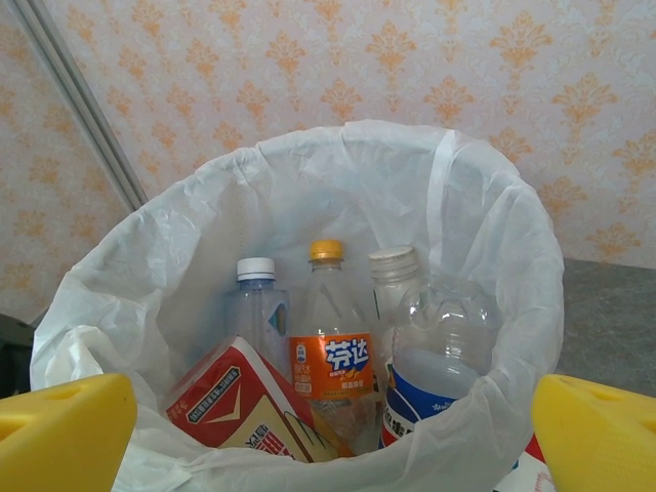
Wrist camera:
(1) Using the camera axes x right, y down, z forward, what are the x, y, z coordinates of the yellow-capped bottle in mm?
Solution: (-1, 87, 322)
